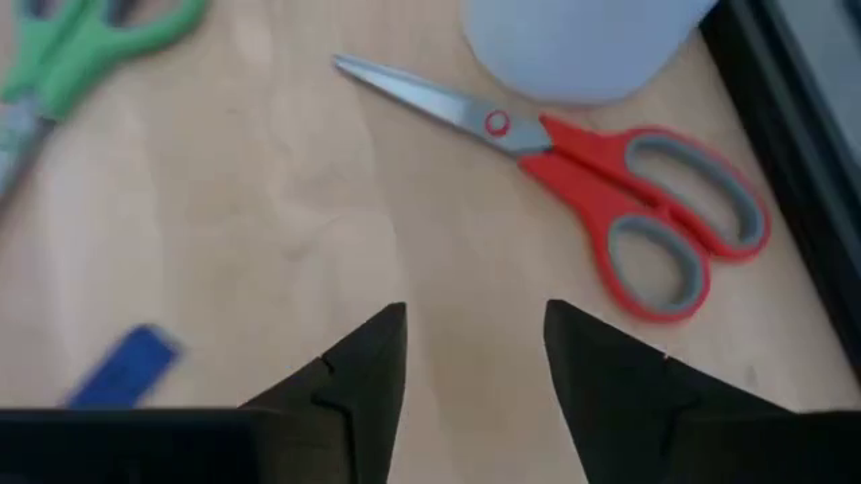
**If the green-handled scissors at (x=76, y=39) slides right in the image, does the sideways gap between it and the red scissors at (x=579, y=160) get smaller?**
yes

**Which side edge of the image is the thin iridescent blade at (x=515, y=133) not nearer to than the green-handled scissors at (x=76, y=39), left or right?**
left

**Which direction, left or right, would you tug the red scissors at (x=579, y=160) to get it farther from the middle of the image?**
right

